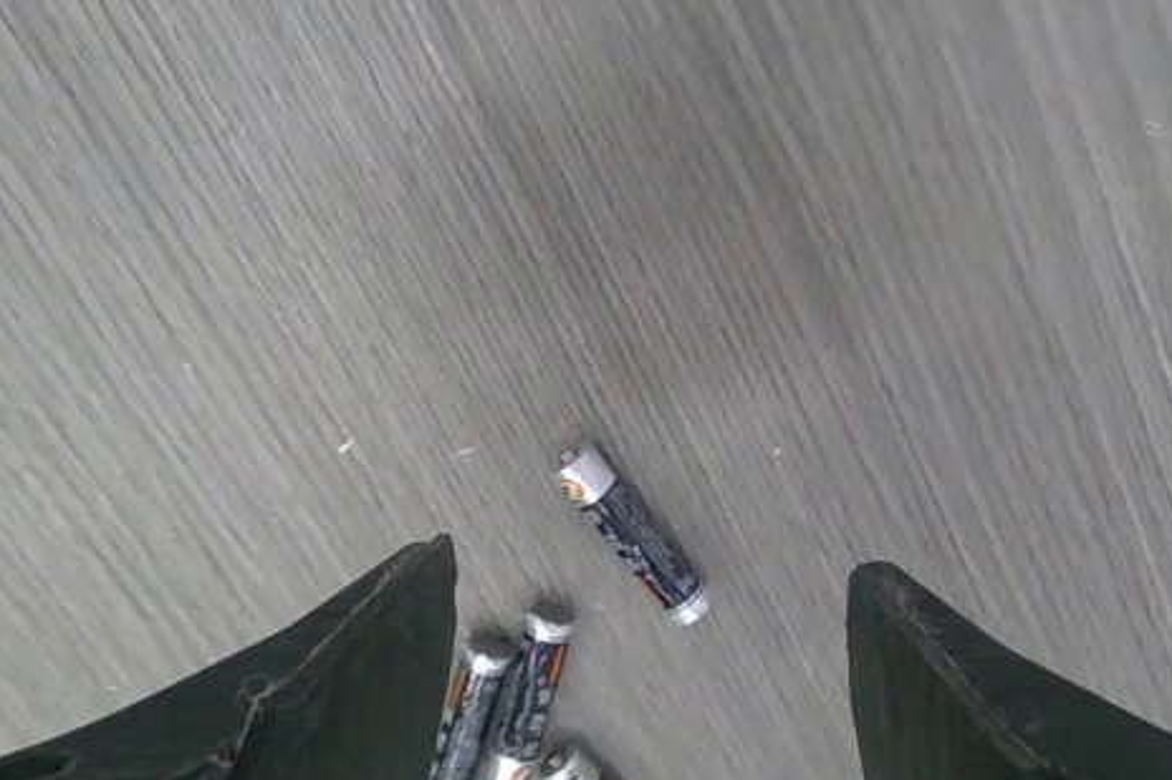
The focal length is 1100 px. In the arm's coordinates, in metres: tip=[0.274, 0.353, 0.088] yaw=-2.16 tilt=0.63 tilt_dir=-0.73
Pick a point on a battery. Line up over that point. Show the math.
Battery: pixel (604, 496)
Going straight down, the gripper lands at: (616, 440)
Error right in the picture: about -0.003 m
Error up in the picture: about -0.010 m
Picture right, in the arm's axes = (cos(yaw), sin(yaw)) = (cos(-2.16), sin(-2.16)) = (-0.556, -0.831)
Picture up, in the arm's axes = (-sin(yaw), cos(yaw)) = (0.831, -0.556)
Move = error right * picture right + error up * picture up = -0.003 * (-0.556, -0.831) + (-0.010) * (0.831, -0.556) = (-0.007, 0.008) m
Goal = tip + move = (0.274, 0.353) + (-0.007, 0.008) = (0.267, 0.361) m
Distance to move = sqrt((-0.007)^2 + 0.008^2) = 0.011 m
Lined up to begin with (within 0.02 m)? 0.011 < 0.02, so yes
